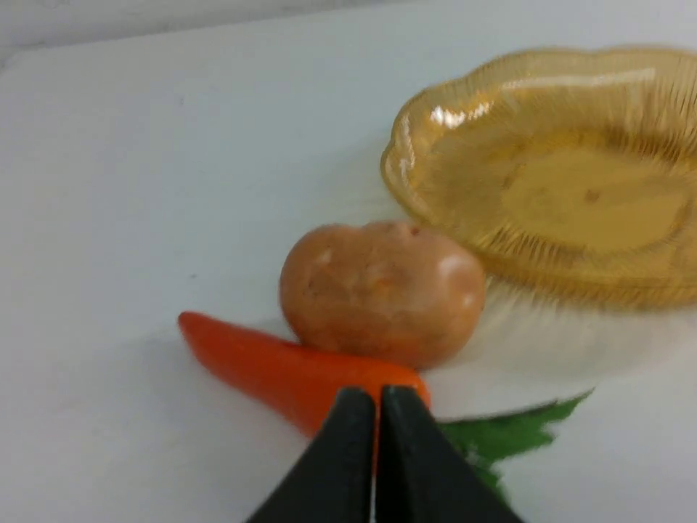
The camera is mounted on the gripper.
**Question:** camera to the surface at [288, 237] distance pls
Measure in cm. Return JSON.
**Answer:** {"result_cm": 39.9}

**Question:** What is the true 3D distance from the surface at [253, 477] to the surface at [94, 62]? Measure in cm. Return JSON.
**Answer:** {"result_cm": 54.9}

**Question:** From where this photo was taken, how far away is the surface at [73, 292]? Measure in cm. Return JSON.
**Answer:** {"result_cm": 37.8}

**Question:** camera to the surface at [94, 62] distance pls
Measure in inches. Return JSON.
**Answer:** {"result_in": 26.7}

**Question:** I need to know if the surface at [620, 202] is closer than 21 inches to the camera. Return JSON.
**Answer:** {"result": true}

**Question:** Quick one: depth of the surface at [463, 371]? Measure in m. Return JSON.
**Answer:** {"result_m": 0.299}

